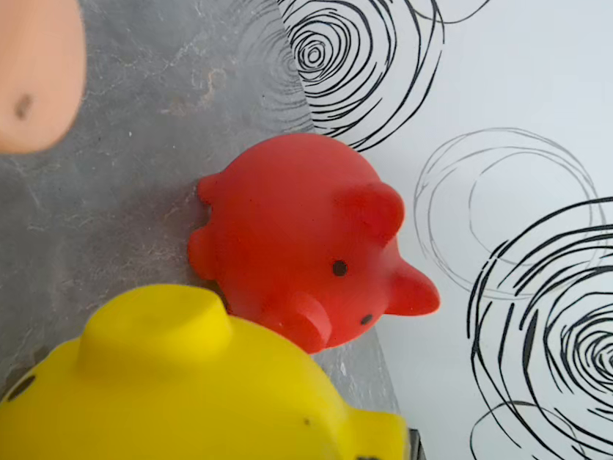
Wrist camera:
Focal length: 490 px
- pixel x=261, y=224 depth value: 0.254 m.
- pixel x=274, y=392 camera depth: 0.102 m.
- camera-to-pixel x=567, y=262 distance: 0.714 m.
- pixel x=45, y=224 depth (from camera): 0.171 m.
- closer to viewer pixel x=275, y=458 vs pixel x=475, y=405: Pixel x=275, y=458.
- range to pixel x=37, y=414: 0.088 m.
